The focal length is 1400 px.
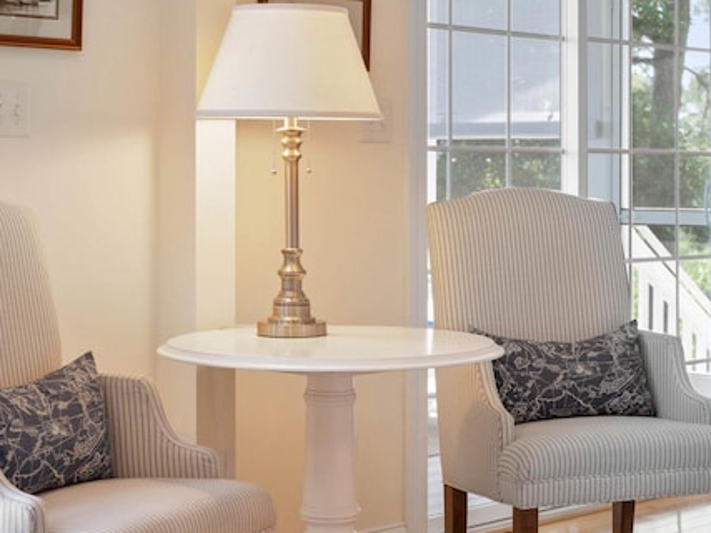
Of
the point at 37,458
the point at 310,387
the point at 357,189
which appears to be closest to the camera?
the point at 37,458

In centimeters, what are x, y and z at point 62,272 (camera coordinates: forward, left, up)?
(315, 66, -1)

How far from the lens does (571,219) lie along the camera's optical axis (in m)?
3.66

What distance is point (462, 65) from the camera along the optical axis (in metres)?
4.15

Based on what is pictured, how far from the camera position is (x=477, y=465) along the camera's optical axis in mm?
3232

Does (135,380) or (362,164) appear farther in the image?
(362,164)

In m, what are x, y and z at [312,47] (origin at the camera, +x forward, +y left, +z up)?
(2.94, 0.09, 0.46)

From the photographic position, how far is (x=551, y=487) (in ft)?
10.1

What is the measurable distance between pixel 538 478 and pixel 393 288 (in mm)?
927

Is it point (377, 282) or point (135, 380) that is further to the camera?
point (377, 282)

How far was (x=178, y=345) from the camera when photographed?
2.86 m

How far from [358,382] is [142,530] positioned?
4.68ft

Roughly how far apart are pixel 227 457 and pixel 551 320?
92cm

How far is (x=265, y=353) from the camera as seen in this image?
2706mm

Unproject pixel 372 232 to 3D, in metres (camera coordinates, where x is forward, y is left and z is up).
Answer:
(3.77, -0.04, 0.09)

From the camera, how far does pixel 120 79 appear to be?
3.24 metres

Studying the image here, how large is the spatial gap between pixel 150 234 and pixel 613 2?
202cm

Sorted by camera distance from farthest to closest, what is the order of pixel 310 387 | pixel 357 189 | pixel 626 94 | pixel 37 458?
pixel 626 94 > pixel 357 189 > pixel 310 387 > pixel 37 458

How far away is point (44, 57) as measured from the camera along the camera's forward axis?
10.1 feet

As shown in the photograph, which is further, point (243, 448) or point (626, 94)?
point (626, 94)

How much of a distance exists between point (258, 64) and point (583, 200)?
1149 millimetres

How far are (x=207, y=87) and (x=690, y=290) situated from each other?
8.23ft

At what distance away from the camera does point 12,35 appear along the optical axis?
302 cm
